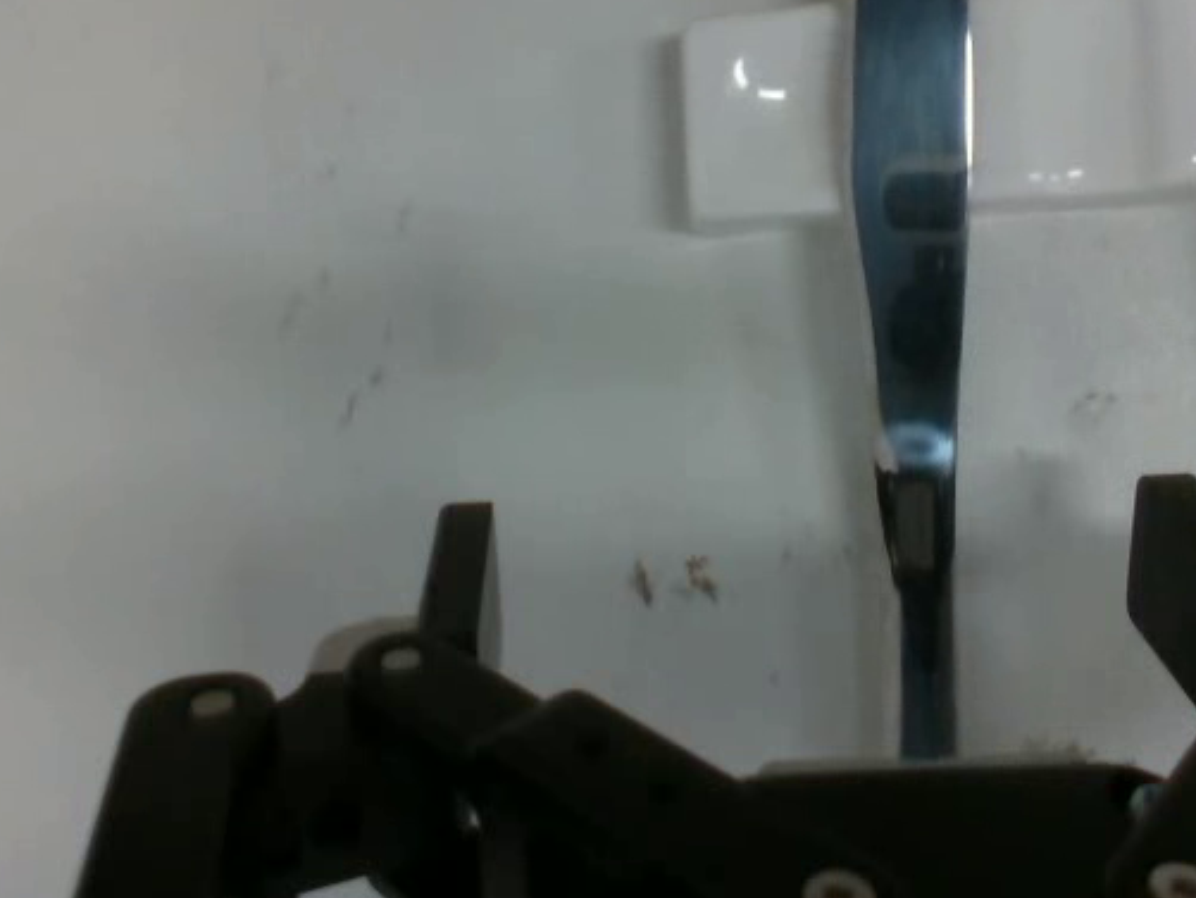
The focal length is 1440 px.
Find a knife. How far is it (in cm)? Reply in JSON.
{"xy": [911, 267], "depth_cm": 20.7}
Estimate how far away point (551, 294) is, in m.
0.236
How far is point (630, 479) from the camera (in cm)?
23.3
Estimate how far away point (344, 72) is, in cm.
24.5
